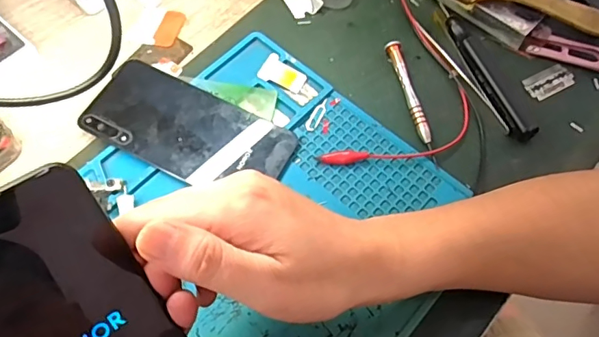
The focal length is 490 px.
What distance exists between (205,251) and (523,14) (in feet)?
1.12

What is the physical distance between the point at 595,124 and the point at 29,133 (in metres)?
0.44

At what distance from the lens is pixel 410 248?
0.844 ft

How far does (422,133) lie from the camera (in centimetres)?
37.5

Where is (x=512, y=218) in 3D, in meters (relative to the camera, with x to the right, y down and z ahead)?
(0.123, 0.029, 0.278)

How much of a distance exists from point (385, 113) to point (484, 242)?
5.96 inches

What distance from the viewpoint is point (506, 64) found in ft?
1.33

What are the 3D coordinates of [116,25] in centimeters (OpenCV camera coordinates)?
(-8.9, -7.0, 24.6)

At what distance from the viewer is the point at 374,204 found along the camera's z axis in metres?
0.35

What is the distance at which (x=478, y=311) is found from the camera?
318mm

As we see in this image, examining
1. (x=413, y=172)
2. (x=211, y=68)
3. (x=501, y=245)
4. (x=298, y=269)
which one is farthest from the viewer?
(x=211, y=68)

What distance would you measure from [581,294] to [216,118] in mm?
277

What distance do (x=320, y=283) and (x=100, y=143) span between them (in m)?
0.23

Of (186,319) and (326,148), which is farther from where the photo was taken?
(326,148)

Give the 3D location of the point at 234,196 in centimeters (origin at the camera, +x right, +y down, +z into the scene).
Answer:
(-3.0, 1.3, 23.0)

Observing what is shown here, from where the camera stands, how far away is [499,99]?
1.249 feet

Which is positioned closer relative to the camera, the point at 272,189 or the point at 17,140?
the point at 272,189

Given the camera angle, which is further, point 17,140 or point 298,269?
point 17,140

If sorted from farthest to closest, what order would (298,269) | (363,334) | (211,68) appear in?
(211,68) → (363,334) → (298,269)

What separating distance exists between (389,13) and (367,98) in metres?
0.09

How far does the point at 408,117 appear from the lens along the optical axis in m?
0.38

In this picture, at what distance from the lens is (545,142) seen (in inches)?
14.86

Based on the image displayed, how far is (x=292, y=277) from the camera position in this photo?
222mm
